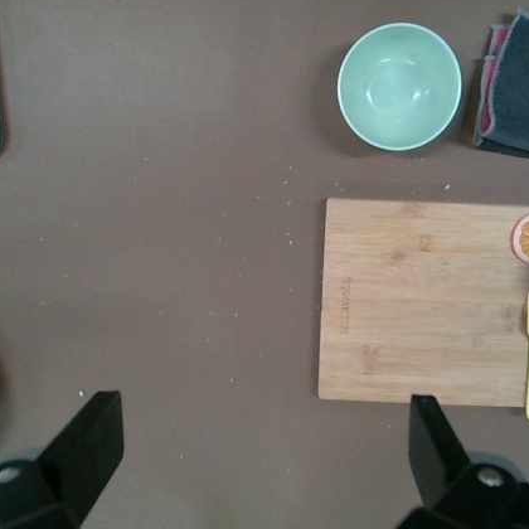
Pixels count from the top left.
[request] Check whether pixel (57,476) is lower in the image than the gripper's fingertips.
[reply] Yes
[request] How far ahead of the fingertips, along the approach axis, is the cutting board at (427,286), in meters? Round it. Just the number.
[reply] 0.37
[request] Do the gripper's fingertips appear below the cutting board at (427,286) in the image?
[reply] Yes
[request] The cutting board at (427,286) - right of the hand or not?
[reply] Yes
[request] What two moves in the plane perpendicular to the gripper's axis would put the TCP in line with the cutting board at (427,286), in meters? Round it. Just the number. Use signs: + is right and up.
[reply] (0.15, -0.05)
